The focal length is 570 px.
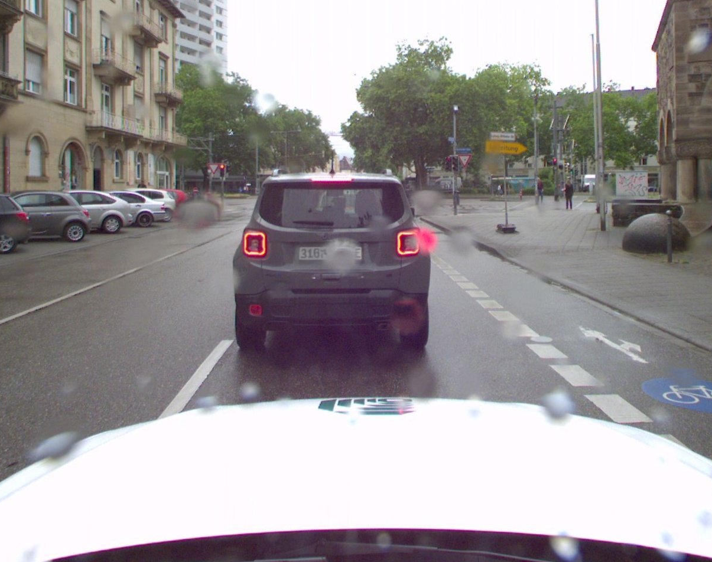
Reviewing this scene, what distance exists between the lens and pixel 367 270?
4.90 m

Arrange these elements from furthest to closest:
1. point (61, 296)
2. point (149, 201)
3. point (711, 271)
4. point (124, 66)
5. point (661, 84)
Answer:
point (124, 66) > point (149, 201) > point (661, 84) > point (711, 271) > point (61, 296)

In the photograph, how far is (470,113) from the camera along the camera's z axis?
7009cm

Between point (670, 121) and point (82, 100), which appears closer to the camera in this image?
point (670, 121)

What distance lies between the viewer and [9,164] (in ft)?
77.1

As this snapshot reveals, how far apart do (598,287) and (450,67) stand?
72.9 m

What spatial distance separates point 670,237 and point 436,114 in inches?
2770

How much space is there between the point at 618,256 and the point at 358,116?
67.4 m

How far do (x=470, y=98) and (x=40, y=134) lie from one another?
174ft

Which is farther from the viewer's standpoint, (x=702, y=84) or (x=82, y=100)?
(x=82, y=100)

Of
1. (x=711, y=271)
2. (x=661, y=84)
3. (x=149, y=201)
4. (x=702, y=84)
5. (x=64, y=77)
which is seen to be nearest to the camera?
(x=711, y=271)

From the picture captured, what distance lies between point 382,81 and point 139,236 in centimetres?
5703

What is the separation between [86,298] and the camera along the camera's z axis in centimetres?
831

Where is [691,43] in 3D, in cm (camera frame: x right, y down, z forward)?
(961, -673, 1547)

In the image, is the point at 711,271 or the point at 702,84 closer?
the point at 711,271

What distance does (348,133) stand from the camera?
239ft

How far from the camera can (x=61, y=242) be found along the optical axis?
55.5 ft

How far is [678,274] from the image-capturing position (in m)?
9.21

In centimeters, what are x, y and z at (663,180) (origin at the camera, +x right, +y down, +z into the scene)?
(1189, -390, 2182)

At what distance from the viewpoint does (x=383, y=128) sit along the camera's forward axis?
7076 centimetres

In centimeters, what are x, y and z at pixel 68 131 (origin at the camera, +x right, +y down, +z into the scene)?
(-1461, -756, 2825)

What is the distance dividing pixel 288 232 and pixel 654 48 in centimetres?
2252

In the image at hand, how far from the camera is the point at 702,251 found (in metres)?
11.1
